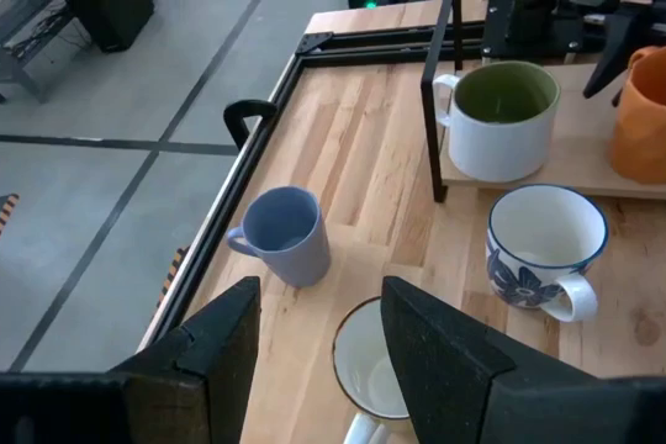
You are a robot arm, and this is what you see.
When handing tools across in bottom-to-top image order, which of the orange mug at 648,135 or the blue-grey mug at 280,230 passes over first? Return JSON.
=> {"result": "the blue-grey mug"}
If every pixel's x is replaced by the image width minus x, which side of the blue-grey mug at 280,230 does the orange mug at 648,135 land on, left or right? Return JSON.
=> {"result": "left"}
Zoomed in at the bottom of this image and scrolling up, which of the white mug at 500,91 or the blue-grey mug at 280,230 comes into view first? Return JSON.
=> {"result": "the blue-grey mug"}
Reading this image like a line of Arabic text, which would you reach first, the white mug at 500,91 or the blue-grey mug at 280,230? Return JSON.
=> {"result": "the white mug"}
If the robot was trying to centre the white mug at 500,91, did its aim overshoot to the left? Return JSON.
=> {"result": "yes"}
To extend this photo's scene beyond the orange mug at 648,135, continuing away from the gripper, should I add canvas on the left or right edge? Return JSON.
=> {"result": "right"}
